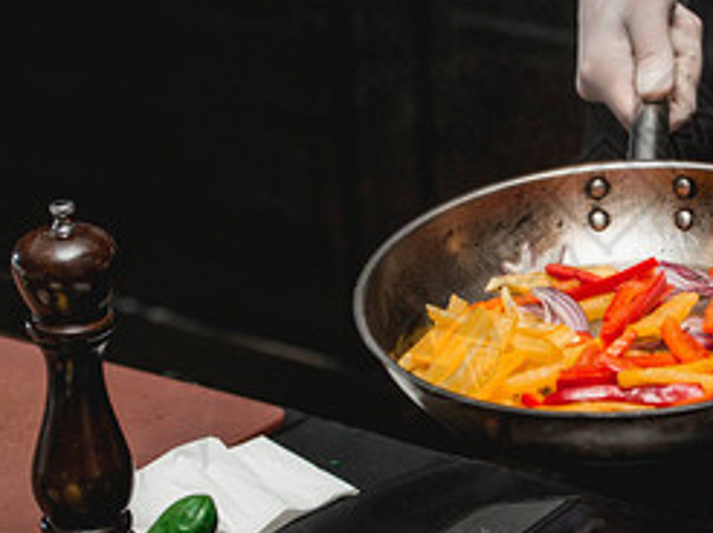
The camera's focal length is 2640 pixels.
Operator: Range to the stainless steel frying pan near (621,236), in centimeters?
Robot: 155.8
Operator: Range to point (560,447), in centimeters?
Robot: 126.6
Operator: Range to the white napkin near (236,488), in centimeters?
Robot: 147.8
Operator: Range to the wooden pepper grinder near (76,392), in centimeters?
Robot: 137.4
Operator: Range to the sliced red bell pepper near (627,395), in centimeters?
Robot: 136.0
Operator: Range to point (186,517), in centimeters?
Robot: 129.6
